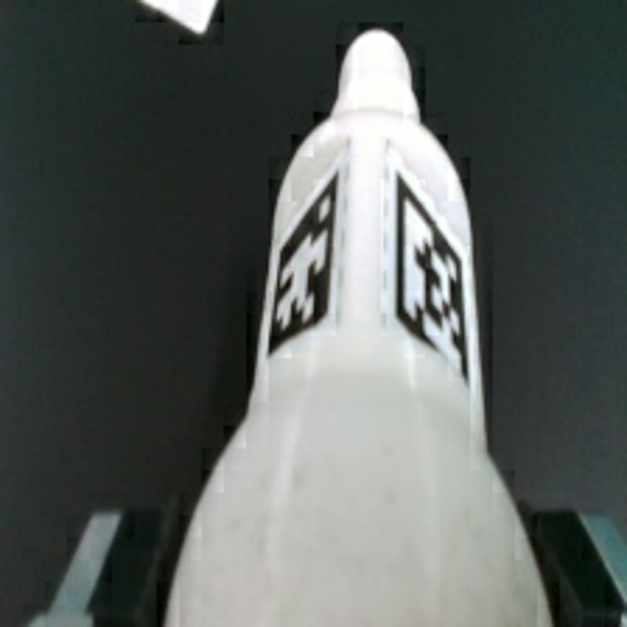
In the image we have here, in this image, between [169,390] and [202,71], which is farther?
[202,71]

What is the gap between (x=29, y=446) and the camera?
114 millimetres

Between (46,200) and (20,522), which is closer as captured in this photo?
(20,522)

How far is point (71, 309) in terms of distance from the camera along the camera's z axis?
0.409ft

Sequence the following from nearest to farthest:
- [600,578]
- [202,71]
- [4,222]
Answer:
[600,578] < [4,222] < [202,71]

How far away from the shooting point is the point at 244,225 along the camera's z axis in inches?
5.31

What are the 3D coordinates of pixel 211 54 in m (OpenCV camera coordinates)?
(-0.037, -0.049, 0.153)

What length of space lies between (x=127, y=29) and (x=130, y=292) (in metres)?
0.060

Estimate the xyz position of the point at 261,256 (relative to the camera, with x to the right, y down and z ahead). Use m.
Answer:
(-0.017, -0.009, 0.133)

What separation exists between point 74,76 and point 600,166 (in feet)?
0.580

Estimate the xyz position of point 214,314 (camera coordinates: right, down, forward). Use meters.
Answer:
(-0.030, 0.001, 0.127)

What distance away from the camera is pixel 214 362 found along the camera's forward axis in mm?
124

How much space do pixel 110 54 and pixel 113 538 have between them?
0.107 m

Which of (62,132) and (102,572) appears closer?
(102,572)

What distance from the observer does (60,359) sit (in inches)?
4.76

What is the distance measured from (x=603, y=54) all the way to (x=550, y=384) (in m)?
0.085

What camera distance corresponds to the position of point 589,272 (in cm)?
13.8

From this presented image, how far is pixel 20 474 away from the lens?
0.368 feet

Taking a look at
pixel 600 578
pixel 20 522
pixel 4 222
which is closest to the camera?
pixel 600 578

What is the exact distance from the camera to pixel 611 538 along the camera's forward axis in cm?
7.5

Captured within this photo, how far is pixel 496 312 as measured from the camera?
0.133m

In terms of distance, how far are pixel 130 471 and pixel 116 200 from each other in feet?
0.159
